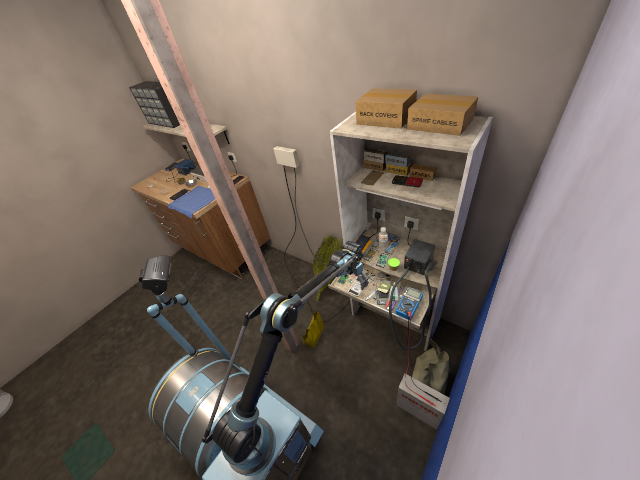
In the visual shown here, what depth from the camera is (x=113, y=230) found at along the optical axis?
2613 mm

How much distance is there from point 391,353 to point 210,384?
4.069 ft

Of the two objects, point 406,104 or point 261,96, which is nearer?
point 406,104

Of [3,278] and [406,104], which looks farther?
[3,278]

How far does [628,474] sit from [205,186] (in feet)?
8.59

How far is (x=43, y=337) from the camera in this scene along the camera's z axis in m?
2.42

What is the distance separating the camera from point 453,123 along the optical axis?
1.05 meters

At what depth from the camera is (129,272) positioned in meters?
2.85

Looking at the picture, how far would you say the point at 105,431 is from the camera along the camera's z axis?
192.4cm

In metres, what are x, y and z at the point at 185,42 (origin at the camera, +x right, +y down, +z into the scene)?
(-0.887, -1.302, 1.867)

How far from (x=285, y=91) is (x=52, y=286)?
98.00 inches

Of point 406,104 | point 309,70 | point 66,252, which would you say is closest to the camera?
point 406,104

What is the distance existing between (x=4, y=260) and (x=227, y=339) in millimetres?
1712

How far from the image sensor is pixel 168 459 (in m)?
1.75

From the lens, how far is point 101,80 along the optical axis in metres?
2.22

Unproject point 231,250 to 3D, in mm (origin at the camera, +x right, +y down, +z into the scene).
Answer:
(-793, 94, 2537)

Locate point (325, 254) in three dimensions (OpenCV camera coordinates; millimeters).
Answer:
(46, 121, 2356)

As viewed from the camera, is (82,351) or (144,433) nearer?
(144,433)

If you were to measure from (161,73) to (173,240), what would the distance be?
2480 mm

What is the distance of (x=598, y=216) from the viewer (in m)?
0.27

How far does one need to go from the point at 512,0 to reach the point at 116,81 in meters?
2.72

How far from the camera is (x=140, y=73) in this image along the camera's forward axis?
2391mm

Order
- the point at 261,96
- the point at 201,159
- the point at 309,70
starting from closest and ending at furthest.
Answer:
the point at 201,159 → the point at 309,70 → the point at 261,96
